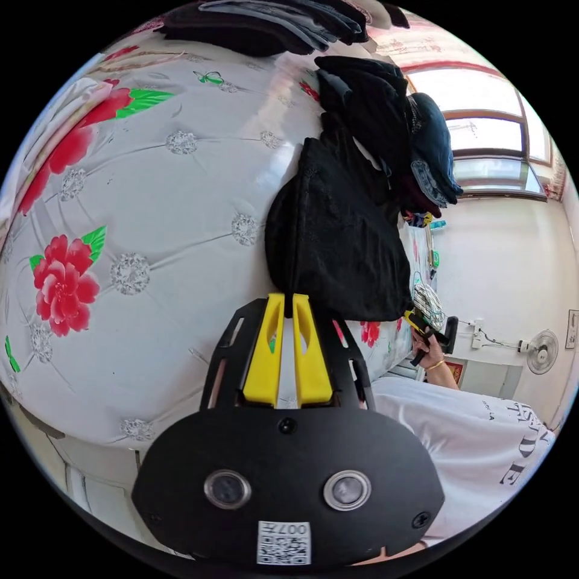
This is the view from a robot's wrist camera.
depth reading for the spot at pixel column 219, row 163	142 millimetres.
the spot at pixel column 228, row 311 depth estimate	162 millimetres.
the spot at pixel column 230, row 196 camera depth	156 millimetres.
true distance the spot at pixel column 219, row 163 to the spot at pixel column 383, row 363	635 millimetres.
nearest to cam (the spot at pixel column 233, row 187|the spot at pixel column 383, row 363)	The spot at pixel column 233, row 187.
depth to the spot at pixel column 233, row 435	41 millimetres.
